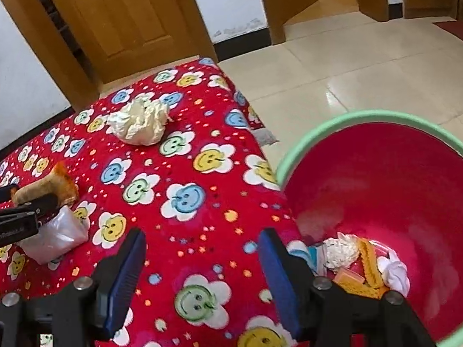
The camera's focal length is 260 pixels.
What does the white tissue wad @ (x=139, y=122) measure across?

0.061 meters

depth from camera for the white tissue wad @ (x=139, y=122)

0.253 meters

